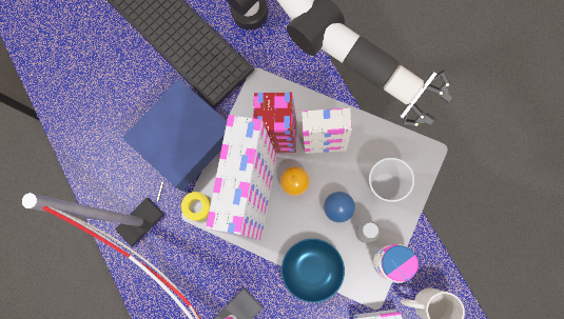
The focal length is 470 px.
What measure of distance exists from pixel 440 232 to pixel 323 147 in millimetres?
788

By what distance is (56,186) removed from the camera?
172.5 centimetres

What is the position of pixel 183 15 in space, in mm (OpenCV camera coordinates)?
(-233, -342, 1128)

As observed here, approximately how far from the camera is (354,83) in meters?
1.719

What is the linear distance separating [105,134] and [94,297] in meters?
0.805

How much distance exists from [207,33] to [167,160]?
1.066 ft

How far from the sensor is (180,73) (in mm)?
1098

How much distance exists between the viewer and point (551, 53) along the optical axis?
1688 mm

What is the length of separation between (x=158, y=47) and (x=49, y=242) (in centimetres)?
97.7

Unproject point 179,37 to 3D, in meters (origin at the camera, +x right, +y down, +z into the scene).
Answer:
(-0.241, -0.286, 1.114)

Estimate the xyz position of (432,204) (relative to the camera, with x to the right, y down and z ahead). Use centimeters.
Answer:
(52.1, 15.7, 160.9)

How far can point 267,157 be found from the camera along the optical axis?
906 mm

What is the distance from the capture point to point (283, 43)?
3.645ft

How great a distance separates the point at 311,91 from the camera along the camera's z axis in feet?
3.544

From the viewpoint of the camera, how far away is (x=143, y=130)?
102.7cm

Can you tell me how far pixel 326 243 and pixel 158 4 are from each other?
0.689m

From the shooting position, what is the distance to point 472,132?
165.1cm
